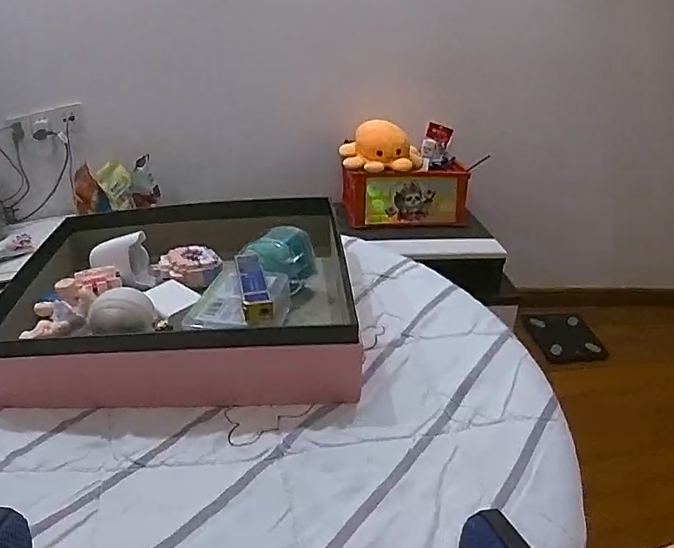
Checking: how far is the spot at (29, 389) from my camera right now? 30.3 centimetres.
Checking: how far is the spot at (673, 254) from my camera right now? 178.5 centimetres.
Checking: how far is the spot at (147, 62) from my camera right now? 126.8 centimetres.
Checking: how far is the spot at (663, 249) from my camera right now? 176.8 centimetres.
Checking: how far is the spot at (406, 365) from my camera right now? 35.9 centimetres.
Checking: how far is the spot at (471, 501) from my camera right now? 25.4 centimetres.
